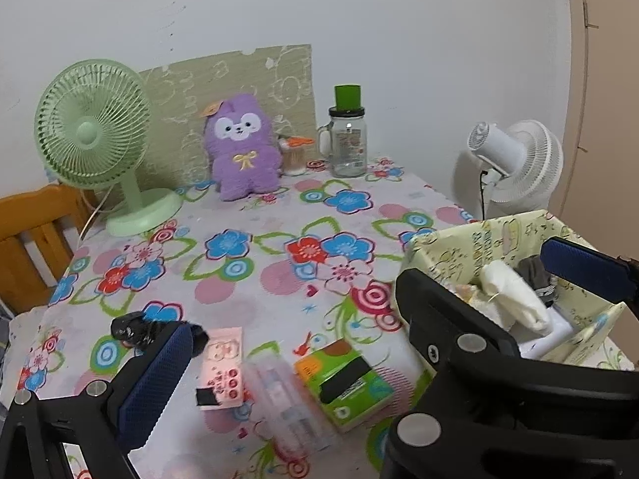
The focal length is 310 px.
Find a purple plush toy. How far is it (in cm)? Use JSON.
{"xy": [237, 137], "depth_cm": 54.3}
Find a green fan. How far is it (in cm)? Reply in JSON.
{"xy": [94, 111], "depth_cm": 33.0}
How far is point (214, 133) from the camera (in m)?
0.55
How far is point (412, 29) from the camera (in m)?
0.61
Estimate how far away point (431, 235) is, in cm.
25.3
